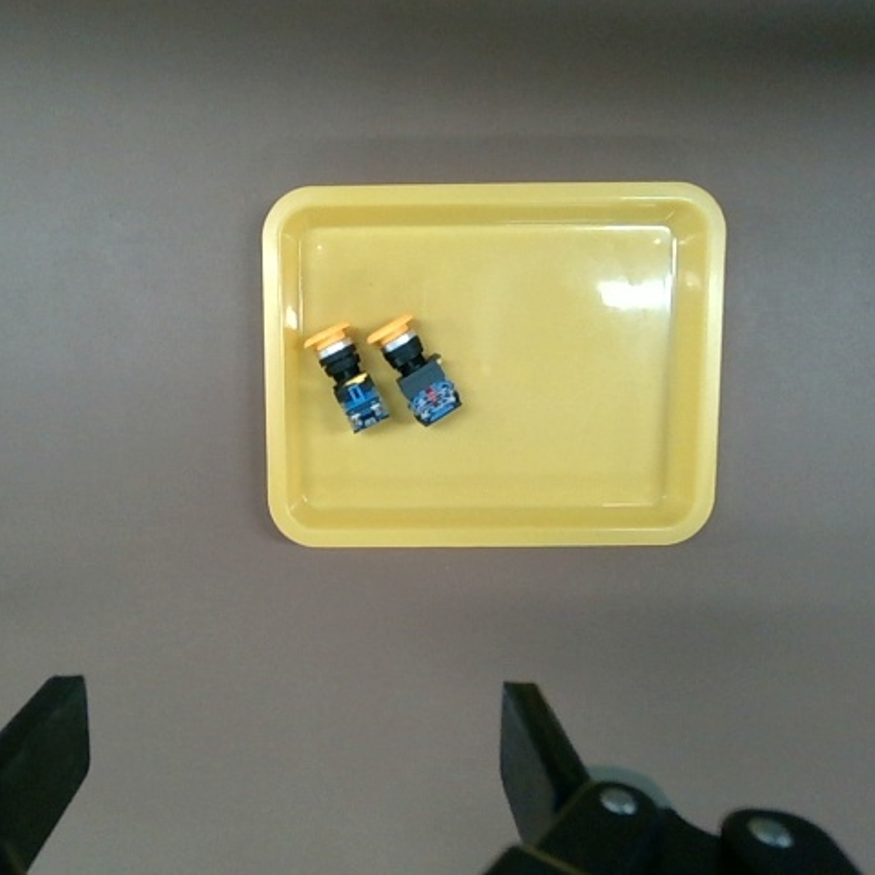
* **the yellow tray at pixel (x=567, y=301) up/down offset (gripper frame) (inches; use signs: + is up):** 4.8
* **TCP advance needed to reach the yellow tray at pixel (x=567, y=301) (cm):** 38.8
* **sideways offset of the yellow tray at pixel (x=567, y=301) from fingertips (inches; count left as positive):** -7.2
